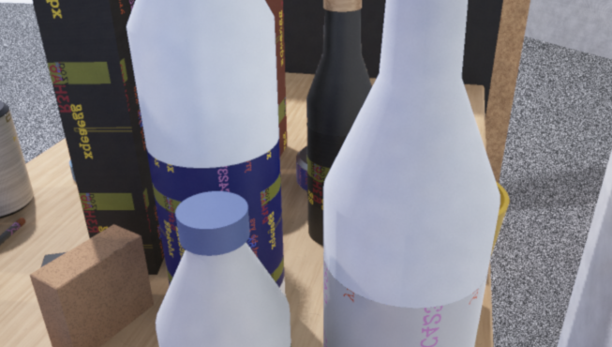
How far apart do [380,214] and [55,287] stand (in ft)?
0.839

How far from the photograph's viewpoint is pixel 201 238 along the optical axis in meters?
0.222

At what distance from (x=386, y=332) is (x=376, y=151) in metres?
0.080

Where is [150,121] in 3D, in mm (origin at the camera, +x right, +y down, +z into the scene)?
(-94, -31, 337)

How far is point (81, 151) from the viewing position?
0.438m

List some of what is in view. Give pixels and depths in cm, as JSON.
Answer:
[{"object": "bottle", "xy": [223, 316], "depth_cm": 23.1}, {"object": "box", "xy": [93, 292], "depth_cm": 39.8}]

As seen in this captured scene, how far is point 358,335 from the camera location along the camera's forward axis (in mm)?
250

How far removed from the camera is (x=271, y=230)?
1.255ft

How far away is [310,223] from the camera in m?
0.535

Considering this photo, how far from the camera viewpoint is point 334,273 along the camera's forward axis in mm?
250

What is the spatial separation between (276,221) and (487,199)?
0.188m

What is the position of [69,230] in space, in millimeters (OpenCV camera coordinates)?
(-238, 57, 559)

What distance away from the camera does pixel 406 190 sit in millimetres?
215

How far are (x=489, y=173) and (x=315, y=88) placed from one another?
260 millimetres

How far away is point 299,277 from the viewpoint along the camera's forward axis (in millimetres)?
489
